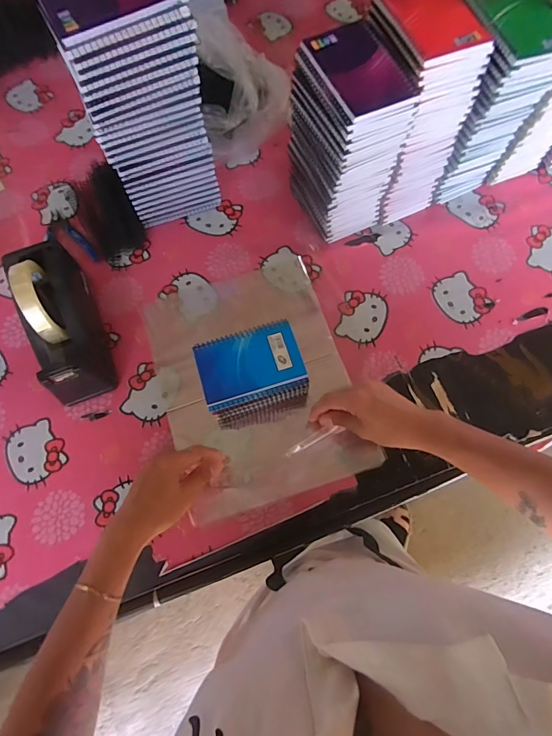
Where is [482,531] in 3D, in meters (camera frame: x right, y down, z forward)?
(0.668, 0.528, 1.335)

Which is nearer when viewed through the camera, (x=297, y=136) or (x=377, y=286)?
(x=297, y=136)

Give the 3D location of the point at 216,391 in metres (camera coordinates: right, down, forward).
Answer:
(-0.073, 0.029, 0.509)

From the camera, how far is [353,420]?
481 mm

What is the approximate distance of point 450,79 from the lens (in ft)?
1.527

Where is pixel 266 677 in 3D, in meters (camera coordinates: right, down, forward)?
(-0.006, 0.180, 0.240)

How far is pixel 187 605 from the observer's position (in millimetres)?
1287

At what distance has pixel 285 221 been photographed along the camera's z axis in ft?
2.176

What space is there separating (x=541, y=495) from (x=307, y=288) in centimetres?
39.1

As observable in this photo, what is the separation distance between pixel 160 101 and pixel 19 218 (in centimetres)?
35.2

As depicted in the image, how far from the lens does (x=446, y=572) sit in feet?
4.387

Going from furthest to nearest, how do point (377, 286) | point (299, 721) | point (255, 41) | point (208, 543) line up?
point (255, 41) → point (377, 286) → point (208, 543) → point (299, 721)

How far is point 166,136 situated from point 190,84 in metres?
0.075

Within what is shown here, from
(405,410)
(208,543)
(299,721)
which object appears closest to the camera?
(299,721)

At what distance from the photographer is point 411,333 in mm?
600

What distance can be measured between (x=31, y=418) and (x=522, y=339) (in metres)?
0.704

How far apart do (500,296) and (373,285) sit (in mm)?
188

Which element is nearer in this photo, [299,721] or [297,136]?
[299,721]

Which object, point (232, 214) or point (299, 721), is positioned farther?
point (232, 214)

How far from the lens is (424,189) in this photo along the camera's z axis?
62.4 cm

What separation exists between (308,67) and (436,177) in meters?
0.251

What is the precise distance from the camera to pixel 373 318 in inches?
23.84

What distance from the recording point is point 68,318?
529mm
